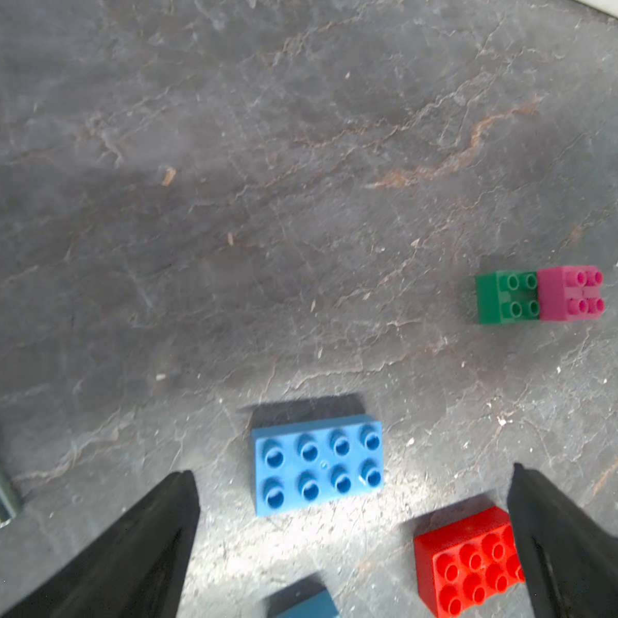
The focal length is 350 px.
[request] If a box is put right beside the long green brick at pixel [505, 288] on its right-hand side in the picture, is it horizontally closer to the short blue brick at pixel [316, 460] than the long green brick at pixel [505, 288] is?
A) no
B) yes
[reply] A) no
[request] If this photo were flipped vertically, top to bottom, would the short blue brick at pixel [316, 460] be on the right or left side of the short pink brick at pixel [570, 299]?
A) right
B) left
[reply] B) left
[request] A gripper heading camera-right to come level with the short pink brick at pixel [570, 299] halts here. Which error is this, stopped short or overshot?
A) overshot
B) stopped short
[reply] B) stopped short
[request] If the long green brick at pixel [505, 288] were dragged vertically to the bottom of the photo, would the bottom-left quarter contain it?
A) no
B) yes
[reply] A) no
